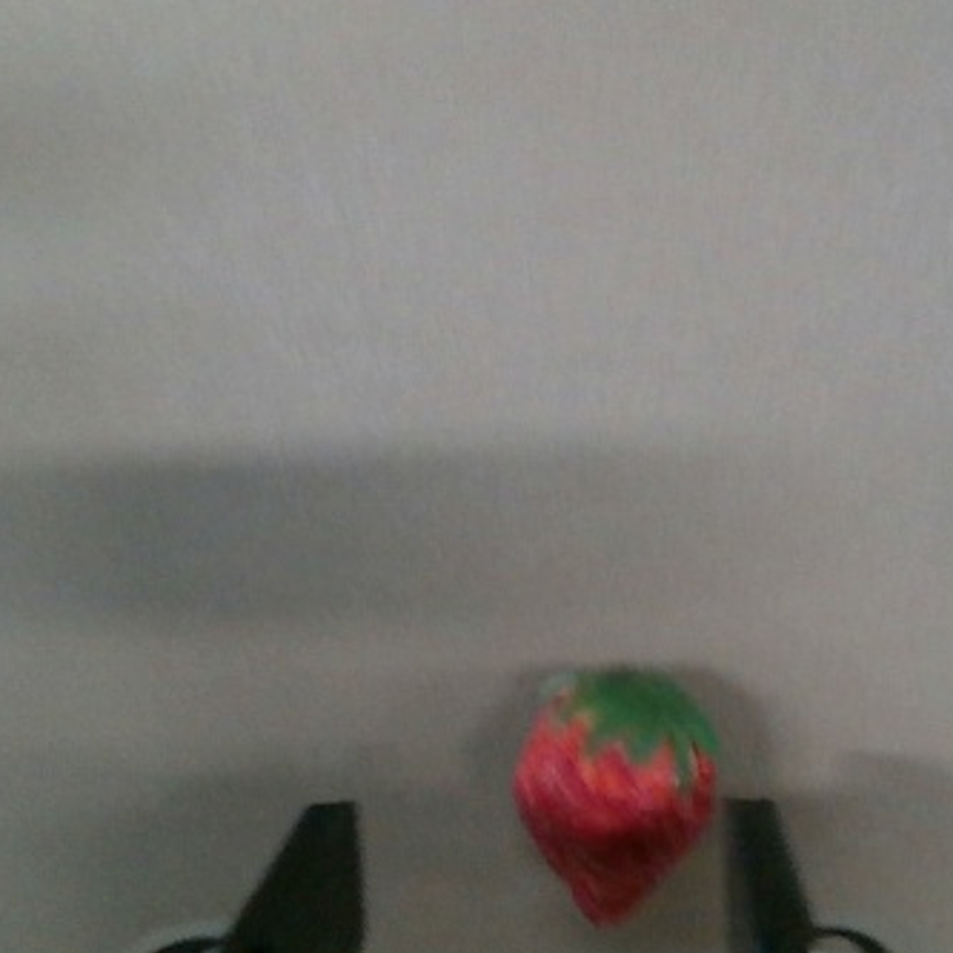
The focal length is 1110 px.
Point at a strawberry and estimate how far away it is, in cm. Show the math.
Location: (616, 765)
Opposite edges: (540, 849), (688, 701)
Apparent span = sqrt((688 - 540)**2 + (849 - 701)**2) = 209 px
Physical span ~ 3.2 cm
Distance = focal length * physical span / apparent span = 1110 * 3.2 / 209 = 17.0 cm
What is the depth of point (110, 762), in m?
0.20
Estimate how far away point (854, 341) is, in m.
0.17
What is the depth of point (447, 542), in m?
0.19
